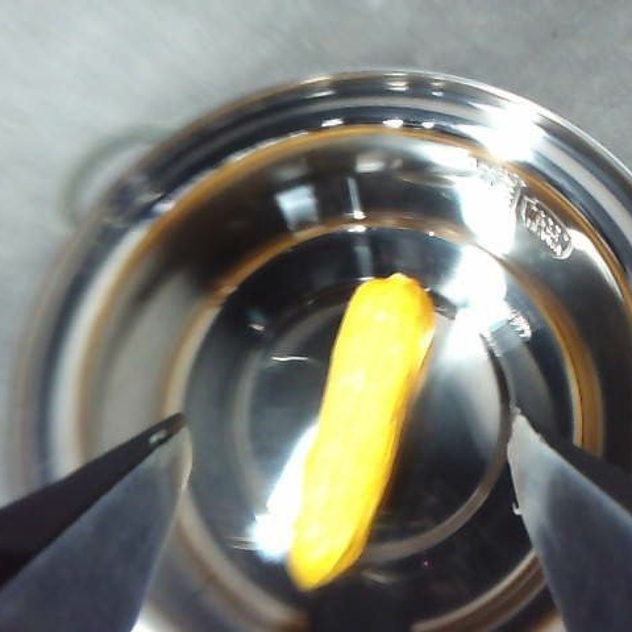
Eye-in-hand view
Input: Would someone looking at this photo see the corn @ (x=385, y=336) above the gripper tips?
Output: yes
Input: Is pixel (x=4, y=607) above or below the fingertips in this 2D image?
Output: below
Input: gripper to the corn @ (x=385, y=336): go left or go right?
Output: right
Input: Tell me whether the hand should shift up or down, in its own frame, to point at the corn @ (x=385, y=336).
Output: down
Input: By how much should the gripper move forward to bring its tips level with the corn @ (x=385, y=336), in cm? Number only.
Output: 11.3
